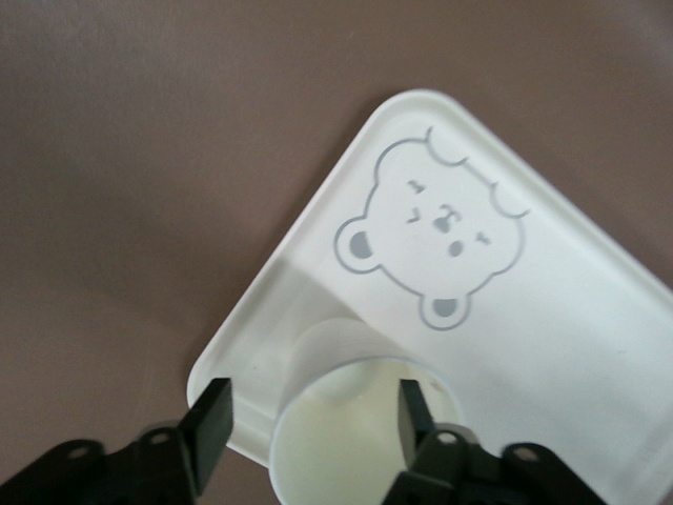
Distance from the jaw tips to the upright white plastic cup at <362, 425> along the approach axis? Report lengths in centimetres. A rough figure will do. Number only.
5
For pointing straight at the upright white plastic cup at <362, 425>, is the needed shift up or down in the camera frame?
down
